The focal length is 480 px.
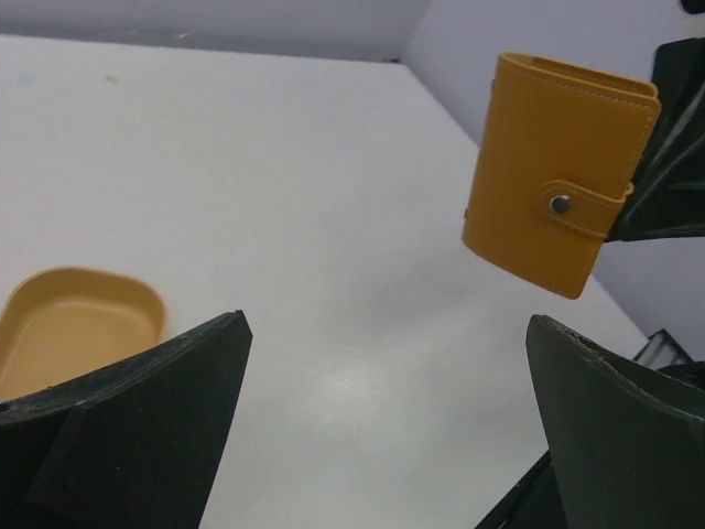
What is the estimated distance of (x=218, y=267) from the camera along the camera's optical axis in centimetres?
48.3

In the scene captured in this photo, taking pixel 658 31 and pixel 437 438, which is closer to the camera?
pixel 437 438

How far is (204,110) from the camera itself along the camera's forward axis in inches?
24.27

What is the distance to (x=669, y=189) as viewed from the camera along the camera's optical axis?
0.214 m

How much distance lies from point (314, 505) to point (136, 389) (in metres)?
0.335

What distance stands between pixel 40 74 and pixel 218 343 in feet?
1.830

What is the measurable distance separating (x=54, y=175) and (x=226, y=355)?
0.429 meters

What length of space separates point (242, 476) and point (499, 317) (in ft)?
1.219

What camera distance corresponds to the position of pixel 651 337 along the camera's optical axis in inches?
29.30

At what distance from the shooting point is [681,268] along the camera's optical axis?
709mm

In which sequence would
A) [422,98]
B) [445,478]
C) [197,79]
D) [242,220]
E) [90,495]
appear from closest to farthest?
[90,495]
[445,478]
[242,220]
[197,79]
[422,98]

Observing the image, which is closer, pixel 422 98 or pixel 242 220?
pixel 242 220

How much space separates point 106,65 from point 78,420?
2.063ft

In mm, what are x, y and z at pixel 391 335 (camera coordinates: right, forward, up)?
(43, 517, -77)

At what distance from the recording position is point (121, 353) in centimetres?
39.6

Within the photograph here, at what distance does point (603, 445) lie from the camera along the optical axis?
0.287 feet

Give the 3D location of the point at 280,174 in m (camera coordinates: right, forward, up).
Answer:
(-0.087, 0.603, 0.110)

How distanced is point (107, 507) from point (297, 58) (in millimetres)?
799

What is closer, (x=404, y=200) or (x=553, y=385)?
(x=553, y=385)

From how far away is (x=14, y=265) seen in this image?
0.409 m

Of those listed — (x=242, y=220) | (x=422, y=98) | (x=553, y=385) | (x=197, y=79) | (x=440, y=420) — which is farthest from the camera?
(x=422, y=98)

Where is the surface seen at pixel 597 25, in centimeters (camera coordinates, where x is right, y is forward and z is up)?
(38.5, 71.2, 37.5)

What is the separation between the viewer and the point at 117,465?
8.7 centimetres

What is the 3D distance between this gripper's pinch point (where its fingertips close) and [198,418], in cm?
6.0

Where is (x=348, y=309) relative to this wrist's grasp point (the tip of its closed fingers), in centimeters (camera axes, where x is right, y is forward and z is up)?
(-1.4, 36.8, -3.0)

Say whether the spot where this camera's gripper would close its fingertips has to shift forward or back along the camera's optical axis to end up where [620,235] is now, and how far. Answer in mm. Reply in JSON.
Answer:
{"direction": "forward", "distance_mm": 59}

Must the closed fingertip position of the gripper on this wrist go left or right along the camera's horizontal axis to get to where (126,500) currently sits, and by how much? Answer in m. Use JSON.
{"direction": "left", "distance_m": 0.052}
